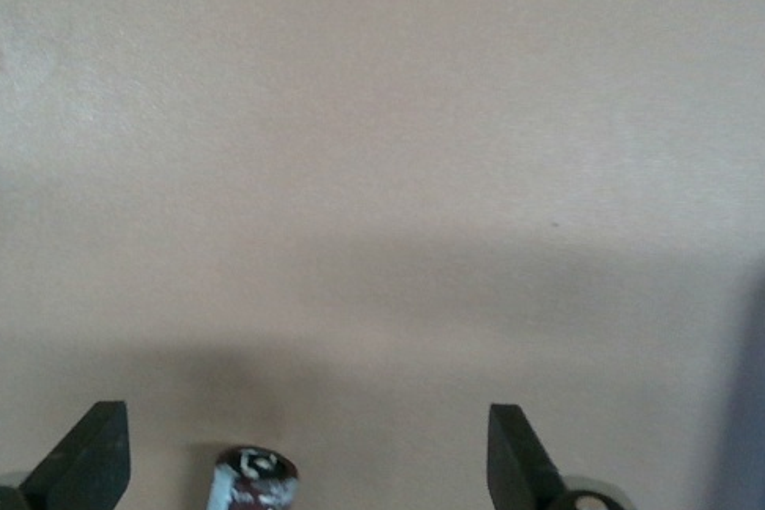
1. Lining up with the electrolytic capacitor — what's the left/right and up/down move for the gripper? No need to be exact. Tell me briefly.
Move the gripper 0.02 metres left and 0.04 metres down.
2. how far ahead of the gripper tips is the electrolytic capacitor along its axis
No need to be exact. Tell me briefly.
About 0.04 metres along the axis.
